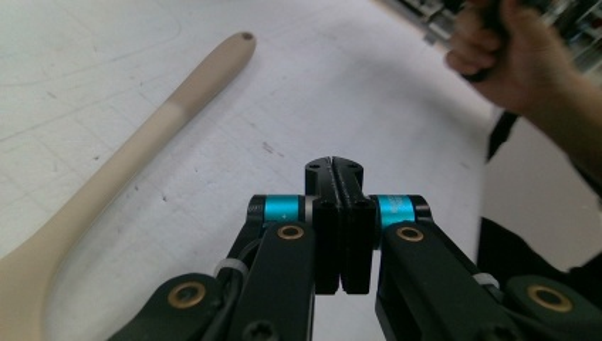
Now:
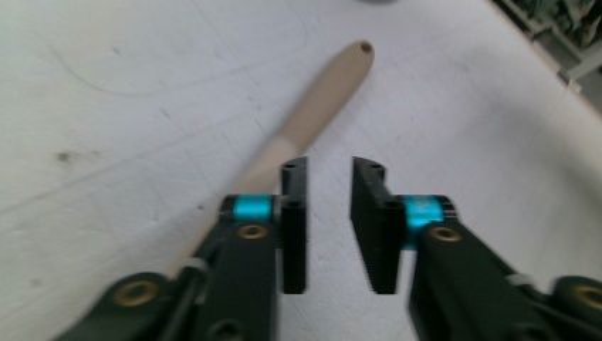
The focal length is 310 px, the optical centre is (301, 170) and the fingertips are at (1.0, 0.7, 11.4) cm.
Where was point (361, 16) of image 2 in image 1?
[230, 9]
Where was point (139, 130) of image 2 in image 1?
[28, 109]
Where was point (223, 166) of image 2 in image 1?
[113, 128]
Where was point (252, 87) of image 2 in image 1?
[132, 69]
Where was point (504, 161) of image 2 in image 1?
[372, 99]
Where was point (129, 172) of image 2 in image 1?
[24, 140]
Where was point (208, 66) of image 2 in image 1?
[87, 57]
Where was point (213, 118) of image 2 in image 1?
[99, 95]
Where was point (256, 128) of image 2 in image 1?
[140, 98]
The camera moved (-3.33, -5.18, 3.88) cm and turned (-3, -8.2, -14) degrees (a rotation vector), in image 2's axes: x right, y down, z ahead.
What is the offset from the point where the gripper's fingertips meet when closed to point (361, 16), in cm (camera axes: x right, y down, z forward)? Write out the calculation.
In image 1: (230, 9)
Lens distortion: small
Without the rotation = (230, 9) rotated by (3, 8.2, 14) degrees = (317, -17)
Disparity in x = 317 − 361 = -44 px
Pixels from centre = 317 − 301 = 16 px
Depth = (focal length × move right − pixels from centre × move ahead) / disparity = (310 × (-3.33) − 16 × 3.88) / (-44) = (-1032.3 − 62.08) / (-44) = -1094.38 / (-44) = 24.9 cm
Right of the camera = (x − centre x) × depth / focal length = (361 − 301) × 24.9 / 310 = 4.8 cm
Down from the camera = (y − centre y) × depth / focal length = (16 − 170) × 24.9 / 310 = -12.4 cm
From the fingertips = (right, down, depth) − fingertips = (4.8, -12.4, 24.9) − (1.0, 0.7, 11.4) = (3.8, -13.1, 13.5) cm
Between the fingers? no
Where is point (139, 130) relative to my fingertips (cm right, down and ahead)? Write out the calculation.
In image 1: (28, 109)
Lens distortion: small
Without the rotation = (28, 109) rotated by (3, 8.2, 14) degrees = (116, 45)
Disparity in y = 45 − 130 = -85 px
Pixels from centre = 45 − 170 = -125 px
Depth = (focal length × move down − pixels from centre × move ahead) / disparity = (310 × (-5.18) − (-125) × 3.88) / (-85) = (-1605.8 − (-485)) / (-85) = -1120.8 / (-85) = 13.2 cm
Right of the camera = (x − centre x) × depth / focal length = (139 − 301) × 13.2 / 310 = -6.9 cm
Down from the camera = (y − centre y) × depth / focal length = (130 − 170) × 13.2 / 310 = -1.7 cm
From the fingertips = (right, down, depth) − fingertips = (-6.9, -1.7, 13.2) − (1.0, 0.7, 11.4) = (-7.9, -2.4, 1.8) cm
Between the fingers? no
